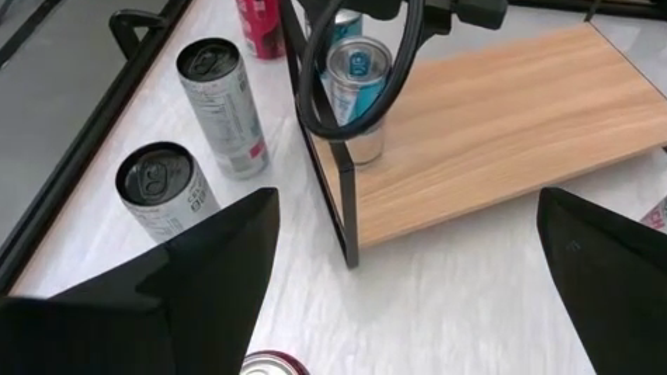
How far past the fingertips, in the pointing direction, is the board at <514, 129>? Answer in a sentence. Answer: The remaining forward travel before the fingers are even with the board at <514, 129> is 36 cm.
How much left-right adjustment before the fingers are lined up with the board at <514, 129>? Answer in a sentence. Answer: Lining my fingers up with the board at <514, 129> takes a sideways move of 15 cm to the right.
